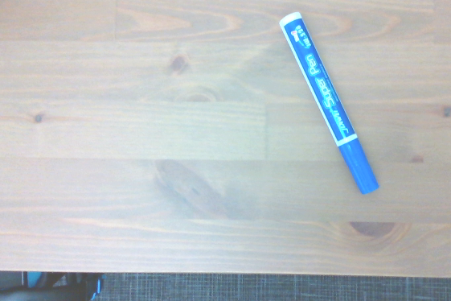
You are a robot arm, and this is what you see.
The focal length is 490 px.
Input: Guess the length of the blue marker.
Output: About 14.3 cm
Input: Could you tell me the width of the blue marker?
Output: About 1.6 cm
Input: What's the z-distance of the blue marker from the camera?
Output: About 35.9 cm
